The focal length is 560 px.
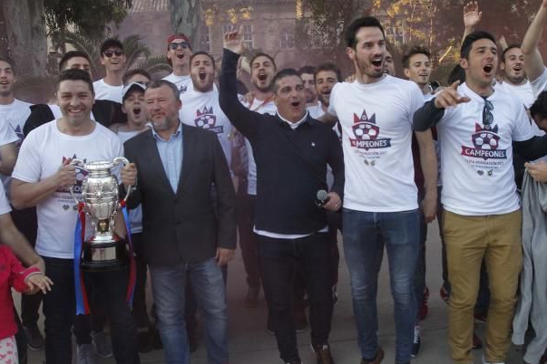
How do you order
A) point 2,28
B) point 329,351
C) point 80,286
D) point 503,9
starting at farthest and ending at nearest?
point 503,9, point 2,28, point 329,351, point 80,286

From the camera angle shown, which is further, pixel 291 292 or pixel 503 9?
pixel 503 9

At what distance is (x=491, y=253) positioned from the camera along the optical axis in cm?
357

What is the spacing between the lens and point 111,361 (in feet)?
14.3

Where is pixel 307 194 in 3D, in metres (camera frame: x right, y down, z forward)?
(0.23, 0.08, 3.68)

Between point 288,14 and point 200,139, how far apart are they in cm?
3854

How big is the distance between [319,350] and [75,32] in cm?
1648

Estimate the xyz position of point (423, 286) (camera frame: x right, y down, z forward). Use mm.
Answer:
(1200, 836, 4512)

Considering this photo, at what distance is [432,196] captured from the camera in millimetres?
3691

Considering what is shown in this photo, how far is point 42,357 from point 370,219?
286 centimetres

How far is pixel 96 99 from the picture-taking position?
5.09m

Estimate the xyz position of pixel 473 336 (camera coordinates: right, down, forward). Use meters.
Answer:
(1.44, 1.11, 4.08)

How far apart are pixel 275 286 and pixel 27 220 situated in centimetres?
199

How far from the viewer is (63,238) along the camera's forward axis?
3.51 metres

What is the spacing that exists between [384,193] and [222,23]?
31.1 meters

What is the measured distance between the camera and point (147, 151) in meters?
3.64

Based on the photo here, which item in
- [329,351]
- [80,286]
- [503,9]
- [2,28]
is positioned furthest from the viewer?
[503,9]

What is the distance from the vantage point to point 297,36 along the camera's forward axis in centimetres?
2211

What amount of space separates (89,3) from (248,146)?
37.7ft

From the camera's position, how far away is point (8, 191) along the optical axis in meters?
4.22

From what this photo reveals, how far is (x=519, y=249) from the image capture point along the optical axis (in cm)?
356

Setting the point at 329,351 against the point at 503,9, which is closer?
the point at 329,351

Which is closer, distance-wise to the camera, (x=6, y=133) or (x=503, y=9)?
(x=6, y=133)
